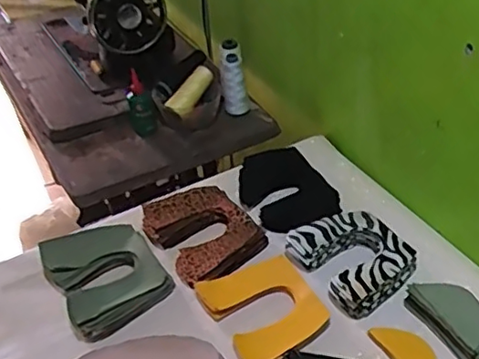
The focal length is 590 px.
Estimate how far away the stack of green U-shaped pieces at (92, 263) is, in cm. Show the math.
Edges: (58, 237), (111, 335)
Physical size ≈ 14.8 cm
Size in pixels = sqrt((111 - 58)^2 + (335 - 237)^2) = 111 px
Distance = focal length * physical size / size in pixels = 590 * 14.8 / 111 = 78.7 cm
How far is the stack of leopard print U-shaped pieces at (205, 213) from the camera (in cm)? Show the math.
Edges: (172, 194), (234, 271)
Physical size ≈ 14.4 cm
Size in pixels = sqrt((234 - 172)^2 + (271 - 194)^2) = 99 px
Distance = focal length * physical size / size in pixels = 590 * 14.4 / 99 = 85.8 cm
